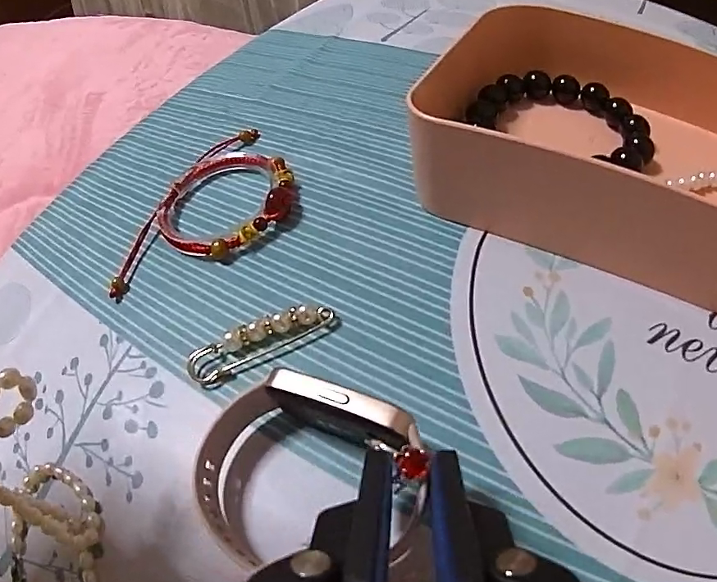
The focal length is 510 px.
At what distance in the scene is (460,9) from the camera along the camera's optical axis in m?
0.32

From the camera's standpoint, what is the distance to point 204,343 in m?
0.17

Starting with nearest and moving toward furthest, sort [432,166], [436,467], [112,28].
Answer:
[436,467] → [432,166] → [112,28]

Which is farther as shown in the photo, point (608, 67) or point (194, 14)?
point (194, 14)

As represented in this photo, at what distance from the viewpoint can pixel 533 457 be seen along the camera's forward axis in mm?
134

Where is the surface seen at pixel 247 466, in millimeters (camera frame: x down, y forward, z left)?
(53, 145, 35)

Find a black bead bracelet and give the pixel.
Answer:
(572,94)

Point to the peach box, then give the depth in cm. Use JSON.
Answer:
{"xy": [572, 197], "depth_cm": 15.3}

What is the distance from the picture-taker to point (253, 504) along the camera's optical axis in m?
0.14

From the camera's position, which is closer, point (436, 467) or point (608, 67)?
point (436, 467)

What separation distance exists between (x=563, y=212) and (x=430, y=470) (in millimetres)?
100

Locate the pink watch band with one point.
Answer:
(244, 484)

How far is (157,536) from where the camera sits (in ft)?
0.44

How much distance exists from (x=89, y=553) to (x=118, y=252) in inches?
5.19

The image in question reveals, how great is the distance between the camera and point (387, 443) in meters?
0.13

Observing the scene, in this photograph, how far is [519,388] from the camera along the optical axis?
148 millimetres

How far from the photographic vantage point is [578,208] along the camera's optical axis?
0.506 ft

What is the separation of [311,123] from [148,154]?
0.309 feet

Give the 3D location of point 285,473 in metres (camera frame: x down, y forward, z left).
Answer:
(0.054, 0.143, 0.023)

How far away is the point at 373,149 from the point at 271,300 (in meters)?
0.09

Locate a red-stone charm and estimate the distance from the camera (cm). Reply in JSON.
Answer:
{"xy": [412, 463], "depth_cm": 12.1}
